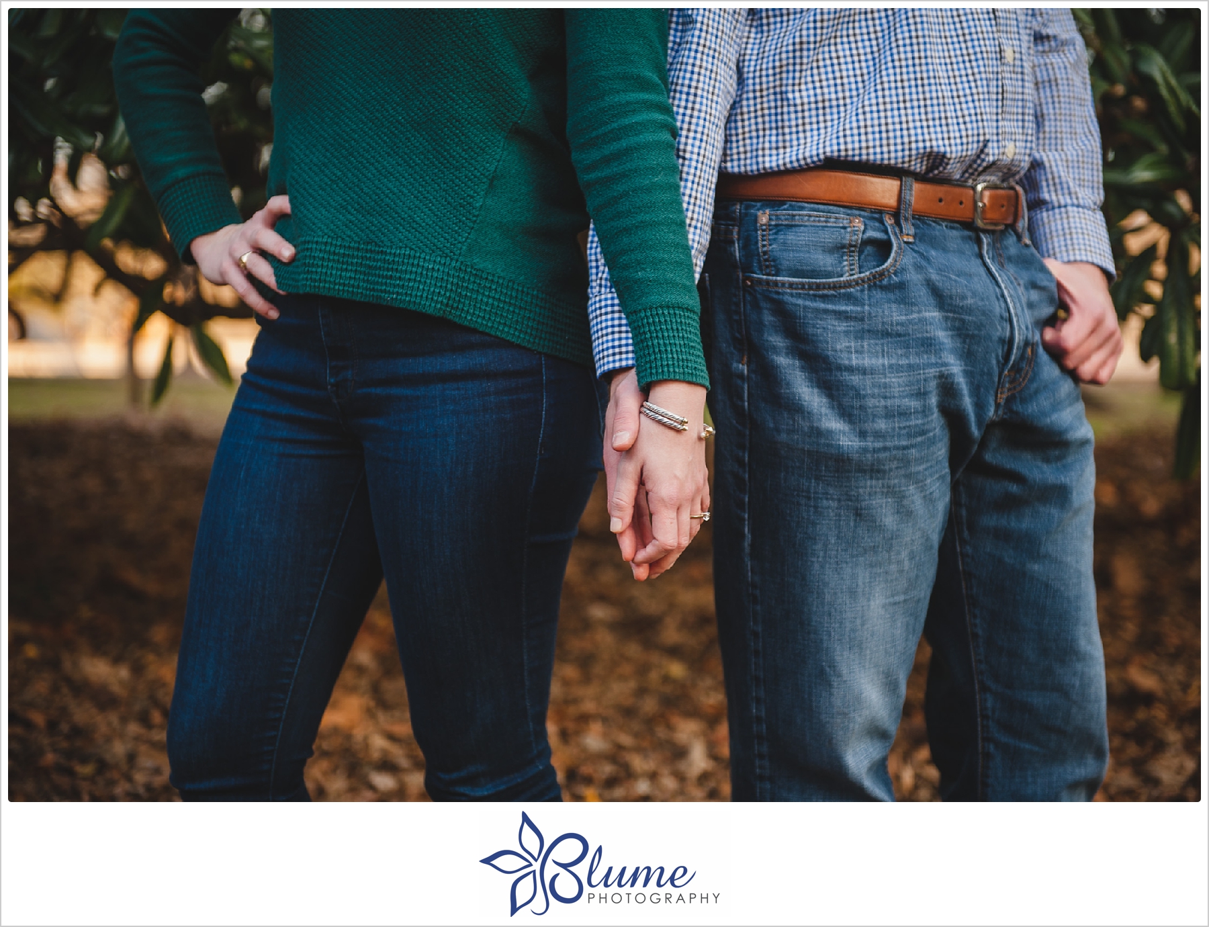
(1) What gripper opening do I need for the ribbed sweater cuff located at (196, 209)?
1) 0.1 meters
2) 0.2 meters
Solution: 1) 0.1 meters
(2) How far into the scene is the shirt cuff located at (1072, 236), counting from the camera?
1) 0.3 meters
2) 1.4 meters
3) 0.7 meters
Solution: 2) 1.4 meters
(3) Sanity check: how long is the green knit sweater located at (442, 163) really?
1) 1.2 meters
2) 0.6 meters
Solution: 2) 0.6 meters
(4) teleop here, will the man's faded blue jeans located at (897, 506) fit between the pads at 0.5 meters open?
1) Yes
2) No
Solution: 1) Yes
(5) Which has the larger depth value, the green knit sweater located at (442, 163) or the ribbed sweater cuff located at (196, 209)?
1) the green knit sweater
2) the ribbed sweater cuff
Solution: 2) the ribbed sweater cuff
